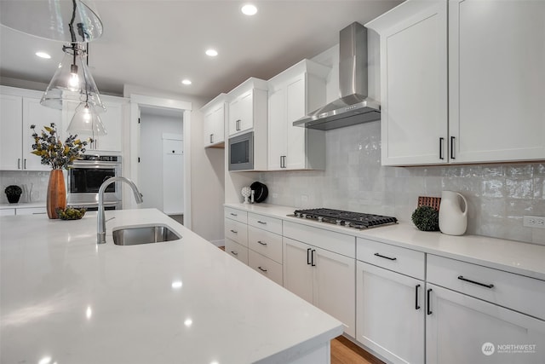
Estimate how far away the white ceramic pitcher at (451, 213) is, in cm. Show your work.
Edge pixels: (454, 191), (453, 235)
Physical span ~ 28.2 cm
Apparent span = sqrt((454 - 453)**2 + (235 - 191)**2) = 44 px
Focal length ~ 260 px
Distance = focal length * physical span / apparent span = 260 * 28.2 / 44 = 166.6 cm
